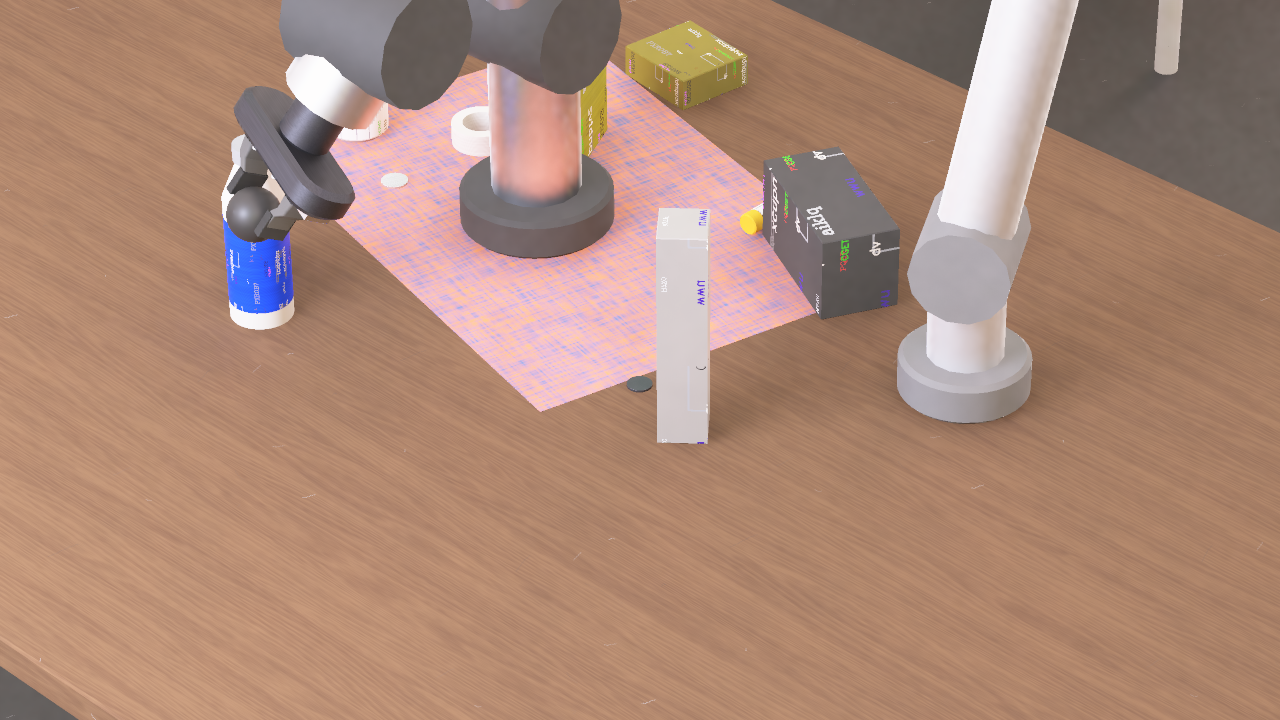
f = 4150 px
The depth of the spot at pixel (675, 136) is 3.53 m.
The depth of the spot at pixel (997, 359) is 3.18 m.
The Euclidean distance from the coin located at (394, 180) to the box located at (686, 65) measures 0.29 m.
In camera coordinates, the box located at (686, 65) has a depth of 3.57 m.
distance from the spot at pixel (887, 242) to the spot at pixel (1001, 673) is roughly 0.48 m
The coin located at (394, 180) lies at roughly 3.47 m from the camera.
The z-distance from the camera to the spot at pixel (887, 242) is 3.28 m.
